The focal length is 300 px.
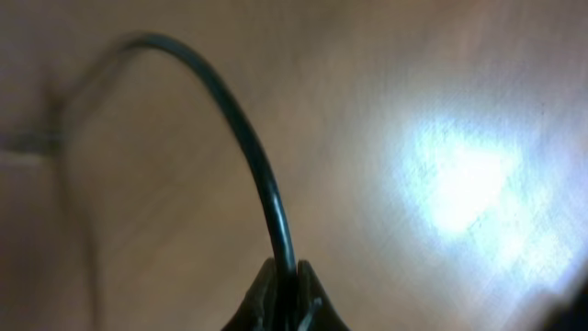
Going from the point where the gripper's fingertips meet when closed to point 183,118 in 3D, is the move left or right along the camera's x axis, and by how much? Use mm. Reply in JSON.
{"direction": "left", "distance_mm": 70}

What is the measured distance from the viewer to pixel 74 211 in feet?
0.61

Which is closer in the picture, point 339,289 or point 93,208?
point 93,208

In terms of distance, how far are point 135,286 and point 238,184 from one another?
0.310 ft

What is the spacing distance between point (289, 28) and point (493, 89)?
0.544ft

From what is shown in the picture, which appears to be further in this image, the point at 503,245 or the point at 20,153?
the point at 503,245

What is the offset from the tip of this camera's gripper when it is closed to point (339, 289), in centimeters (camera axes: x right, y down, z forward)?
(3.6, 5.7, 12.4)

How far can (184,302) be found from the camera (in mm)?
200

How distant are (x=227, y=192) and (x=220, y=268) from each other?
5.3cm

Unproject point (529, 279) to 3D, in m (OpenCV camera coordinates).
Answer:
(0.199, 0.096, 0.246)

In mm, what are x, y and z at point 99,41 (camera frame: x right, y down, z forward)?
(-120, -76, 184)

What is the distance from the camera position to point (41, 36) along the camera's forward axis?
0.18m

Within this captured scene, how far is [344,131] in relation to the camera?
8.39 inches

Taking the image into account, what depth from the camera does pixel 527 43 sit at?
23.4cm

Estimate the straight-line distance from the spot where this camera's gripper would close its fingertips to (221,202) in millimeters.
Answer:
117

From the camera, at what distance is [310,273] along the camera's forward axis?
0.263 ft

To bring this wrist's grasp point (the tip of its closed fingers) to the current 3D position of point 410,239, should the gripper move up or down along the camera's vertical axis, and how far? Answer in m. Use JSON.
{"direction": "down", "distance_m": 0.022}

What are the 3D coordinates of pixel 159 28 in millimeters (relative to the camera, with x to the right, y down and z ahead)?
(-85, -87, 190)

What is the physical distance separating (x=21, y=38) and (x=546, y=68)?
37.2 cm

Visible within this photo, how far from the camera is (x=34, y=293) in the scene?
0.18m

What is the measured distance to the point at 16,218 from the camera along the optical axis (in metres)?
0.18

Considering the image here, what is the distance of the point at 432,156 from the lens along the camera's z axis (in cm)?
22.5

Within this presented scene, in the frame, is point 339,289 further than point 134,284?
Yes

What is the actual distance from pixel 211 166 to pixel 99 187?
2.79 inches

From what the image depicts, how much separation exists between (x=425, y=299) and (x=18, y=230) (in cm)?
28.4
